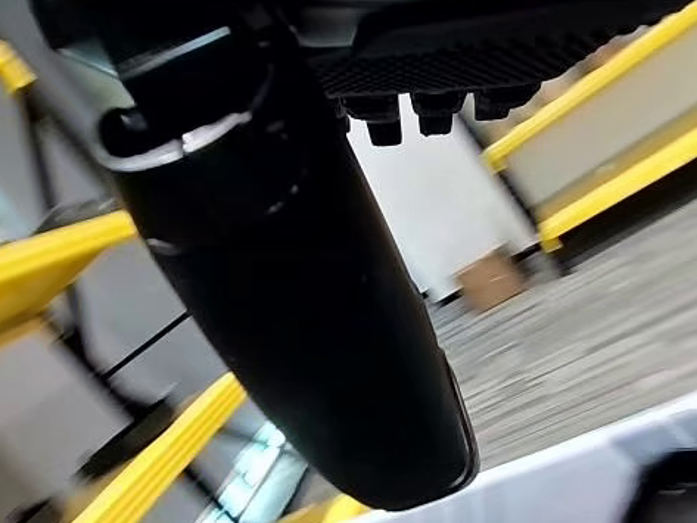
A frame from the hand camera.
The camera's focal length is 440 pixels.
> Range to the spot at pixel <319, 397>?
3.0 inches
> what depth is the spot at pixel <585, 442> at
9.5 inches
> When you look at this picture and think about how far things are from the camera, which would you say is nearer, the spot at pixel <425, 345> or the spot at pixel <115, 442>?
The spot at pixel <425, 345>
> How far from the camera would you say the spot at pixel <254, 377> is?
3.0 inches
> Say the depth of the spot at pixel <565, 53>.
2.4 inches
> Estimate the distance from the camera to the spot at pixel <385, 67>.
2.6 inches
